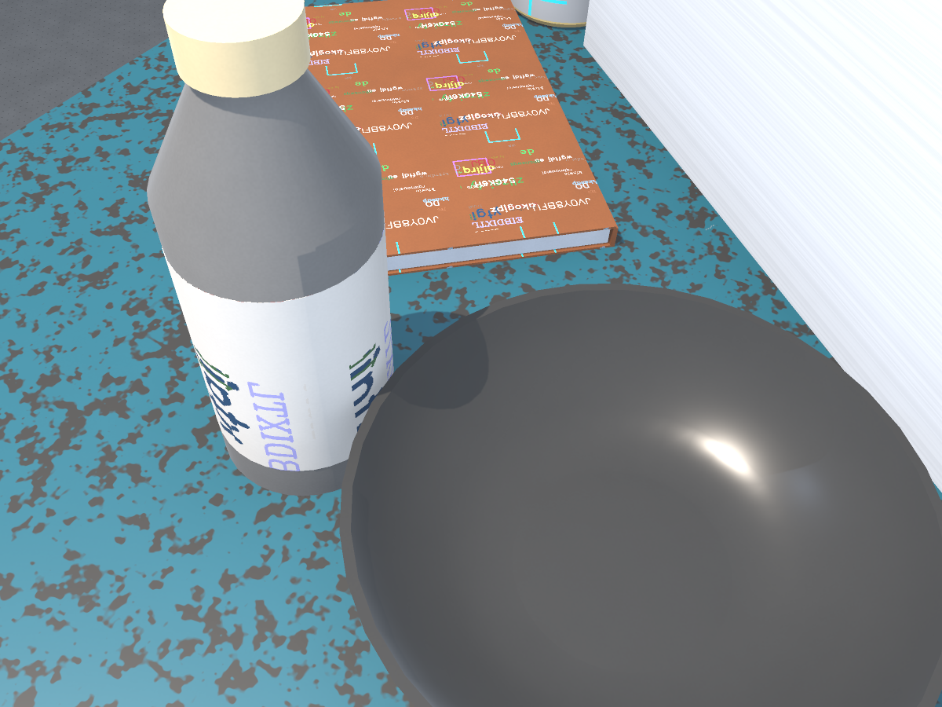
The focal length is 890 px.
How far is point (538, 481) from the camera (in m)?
0.292
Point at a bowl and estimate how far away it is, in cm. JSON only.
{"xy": [640, 515], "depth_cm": 28.5}
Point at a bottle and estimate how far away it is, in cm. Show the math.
Location: (272, 242)
Endpoints: (163, 252), (385, 238)
Size in the image = sqrt((385 - 163)^2 + (252 - 238)^2) = 222 px
True size ≈ 5.6 cm
Depth = focal length * true size / size in the image = 890 * 5.6 / 222 = 22.5 cm
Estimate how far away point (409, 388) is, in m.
0.274
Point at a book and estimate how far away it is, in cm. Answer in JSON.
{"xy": [458, 132], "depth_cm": 40.2}
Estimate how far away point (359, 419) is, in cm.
27.3
